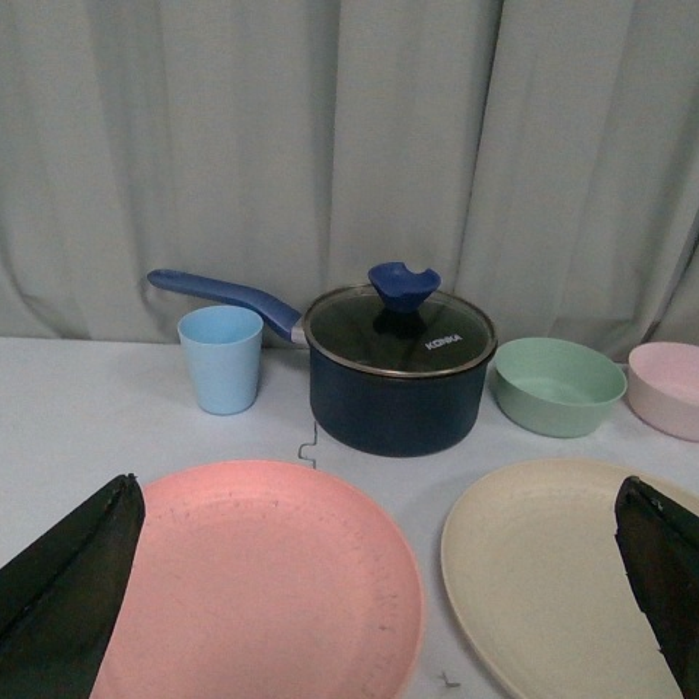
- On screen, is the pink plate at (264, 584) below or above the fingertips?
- below
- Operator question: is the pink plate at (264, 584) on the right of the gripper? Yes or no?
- no
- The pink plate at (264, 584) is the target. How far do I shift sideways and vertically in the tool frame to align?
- 4.2 centimeters to the left, 25.4 centimeters down
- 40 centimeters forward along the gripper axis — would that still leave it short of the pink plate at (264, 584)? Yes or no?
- no
